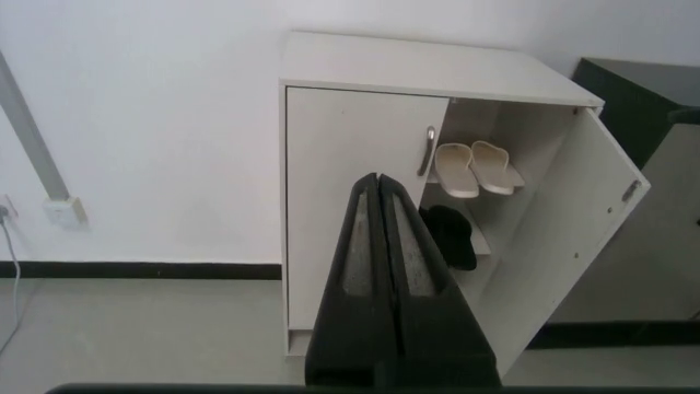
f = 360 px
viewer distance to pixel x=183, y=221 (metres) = 0.973
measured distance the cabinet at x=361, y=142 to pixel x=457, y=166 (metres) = 0.258
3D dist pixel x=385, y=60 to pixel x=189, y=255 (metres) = 0.798
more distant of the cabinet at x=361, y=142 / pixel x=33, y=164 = pixel x=33, y=164
